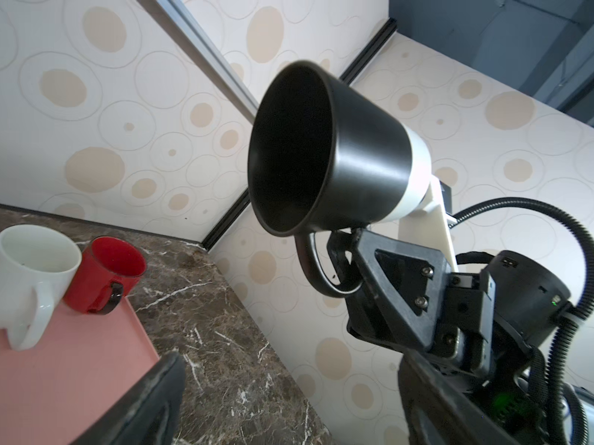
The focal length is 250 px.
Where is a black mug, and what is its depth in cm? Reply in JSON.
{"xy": [340, 164], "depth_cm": 11.2}
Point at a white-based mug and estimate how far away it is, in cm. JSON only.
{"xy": [13, 292], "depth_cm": 27.6}
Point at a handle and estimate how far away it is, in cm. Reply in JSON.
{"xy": [23, 334], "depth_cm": 27.8}
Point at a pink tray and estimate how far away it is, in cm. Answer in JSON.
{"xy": [33, 396], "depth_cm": 27.2}
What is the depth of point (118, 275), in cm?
36.5
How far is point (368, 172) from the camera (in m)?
0.126
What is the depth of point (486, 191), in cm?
64.5
